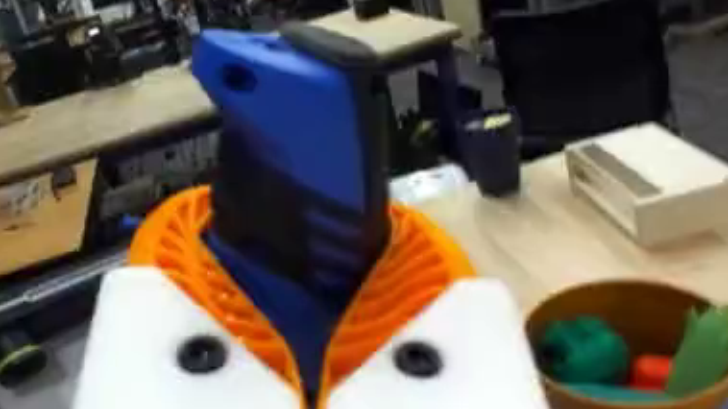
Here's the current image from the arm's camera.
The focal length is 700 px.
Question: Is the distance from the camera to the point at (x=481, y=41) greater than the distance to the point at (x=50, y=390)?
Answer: yes

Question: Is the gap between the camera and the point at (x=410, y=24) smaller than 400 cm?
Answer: yes

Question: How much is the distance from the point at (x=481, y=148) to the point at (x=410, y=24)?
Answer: About 173 cm apart.

